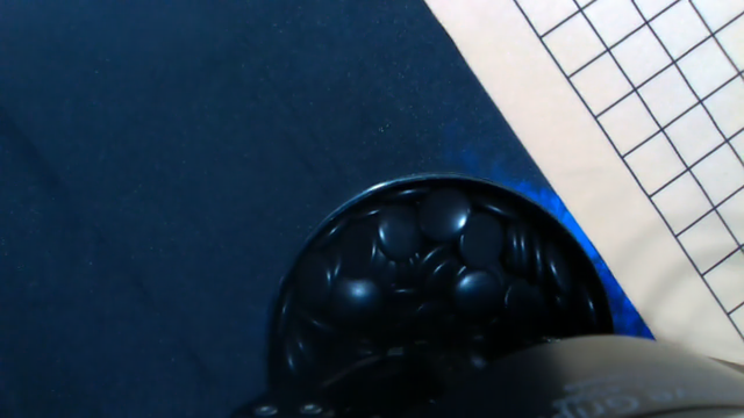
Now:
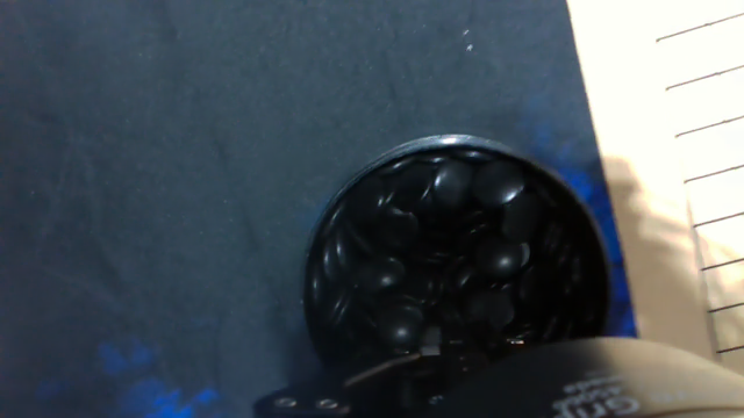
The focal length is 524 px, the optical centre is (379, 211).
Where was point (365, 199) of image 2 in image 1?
[312, 278]
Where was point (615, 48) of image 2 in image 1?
[505, 56]
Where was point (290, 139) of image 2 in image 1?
[214, 249]
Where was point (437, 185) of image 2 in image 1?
[383, 238]
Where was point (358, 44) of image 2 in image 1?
[256, 130]
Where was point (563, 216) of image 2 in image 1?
[521, 224]
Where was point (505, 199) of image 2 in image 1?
[457, 227]
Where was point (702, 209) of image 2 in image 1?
[649, 179]
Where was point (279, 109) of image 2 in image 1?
[193, 221]
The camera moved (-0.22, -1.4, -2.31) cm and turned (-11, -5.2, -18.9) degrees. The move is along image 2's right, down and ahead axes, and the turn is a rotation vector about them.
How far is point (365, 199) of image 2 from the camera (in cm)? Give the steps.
Match in image 1: (312, 278)
Lens distortion: small
With the camera's turn undone = (312, 278) rotated by (11, 5.2, 18.9) degrees = (358, 161)
Disparity in y = 161 - 199 = -38 px
Pixels from centre = 161 - 211 = -50 px
Depth = (focal length * move down - pixels from centre * move ahead) / disparity = (524 * (-1.4) - (-50) * (-2.31)) / (-38) = (-733.6 - 115.5) / (-38) = -849.1 / (-38) = 22.3 cm
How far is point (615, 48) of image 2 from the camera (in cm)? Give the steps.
Match in image 1: (505, 56)
Lens distortion: small
With the camera's turn undone = (505, 56) rotated by (11, 5.2, 18.9) degrees = (633, -2)
Disparity in y = -2 - 48 = -50 px
Pixels from centre = -2 - 211 = -213 px
Depth = (focal length * move down - pixels from centre * move ahead) / disparity = (524 * (-1.4) - (-213) * (-2.31)) / (-50) = (-733.6 - 492.03) / (-50) = -1225.63 / (-50) = 24.5 cm
